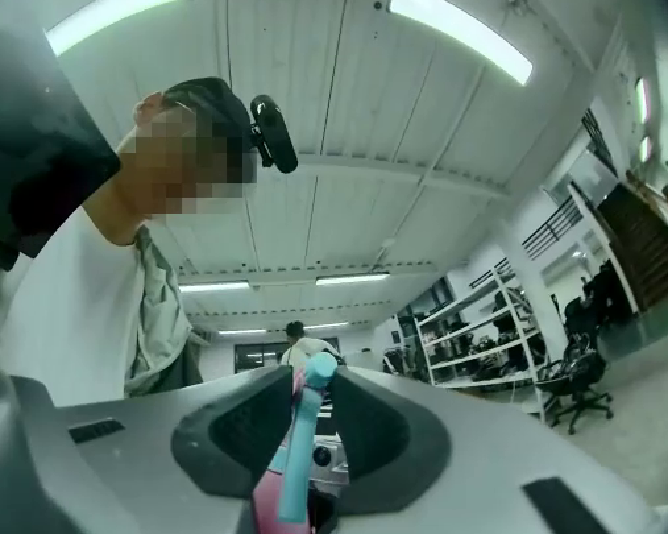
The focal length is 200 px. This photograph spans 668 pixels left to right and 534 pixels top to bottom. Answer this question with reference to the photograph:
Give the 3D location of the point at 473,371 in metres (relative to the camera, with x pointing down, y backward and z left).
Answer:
(1.611, -2.649, -2.248)

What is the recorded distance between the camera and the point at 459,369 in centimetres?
294.8

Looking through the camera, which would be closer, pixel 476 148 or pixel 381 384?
pixel 381 384

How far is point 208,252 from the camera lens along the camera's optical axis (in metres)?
2.339

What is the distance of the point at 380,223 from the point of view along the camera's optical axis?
2.529 m

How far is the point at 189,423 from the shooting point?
43mm

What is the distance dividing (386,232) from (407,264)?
1155mm

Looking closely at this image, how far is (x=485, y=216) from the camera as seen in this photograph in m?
2.753

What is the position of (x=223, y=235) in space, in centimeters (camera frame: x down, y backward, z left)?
(-38.9, -215.2, 131.9)

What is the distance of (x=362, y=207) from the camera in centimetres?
225.0

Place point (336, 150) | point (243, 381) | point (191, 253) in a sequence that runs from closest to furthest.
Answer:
1. point (243, 381)
2. point (336, 150)
3. point (191, 253)

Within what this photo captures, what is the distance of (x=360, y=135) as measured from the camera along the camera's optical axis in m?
1.519

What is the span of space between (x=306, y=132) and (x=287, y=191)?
0.614 m

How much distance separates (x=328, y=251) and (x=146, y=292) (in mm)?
2642

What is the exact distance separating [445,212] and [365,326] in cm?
361.0

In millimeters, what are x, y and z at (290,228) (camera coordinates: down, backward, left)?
(-461, -2316, 514)

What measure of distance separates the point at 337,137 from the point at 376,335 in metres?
4.816

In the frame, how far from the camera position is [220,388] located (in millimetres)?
66

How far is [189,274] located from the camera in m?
2.624

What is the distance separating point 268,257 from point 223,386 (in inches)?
109.69

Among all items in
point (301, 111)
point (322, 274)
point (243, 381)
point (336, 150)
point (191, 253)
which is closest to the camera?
point (243, 381)

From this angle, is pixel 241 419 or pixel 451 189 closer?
pixel 241 419

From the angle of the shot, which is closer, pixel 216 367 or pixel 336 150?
pixel 336 150
